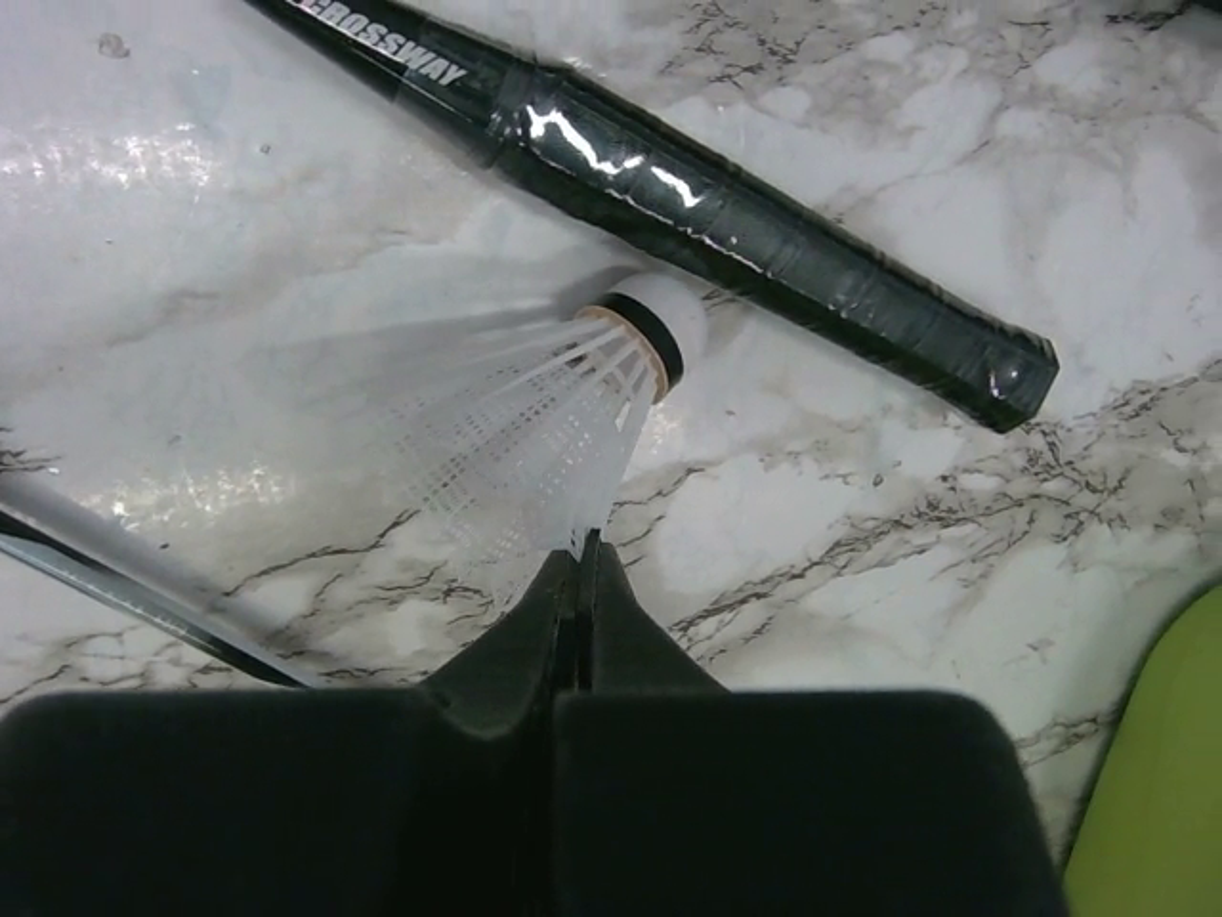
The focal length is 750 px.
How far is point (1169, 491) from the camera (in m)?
0.286
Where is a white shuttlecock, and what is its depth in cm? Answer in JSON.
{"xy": [520, 421], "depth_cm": 18.2}
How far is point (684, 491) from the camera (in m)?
0.209
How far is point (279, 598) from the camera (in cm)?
18.1
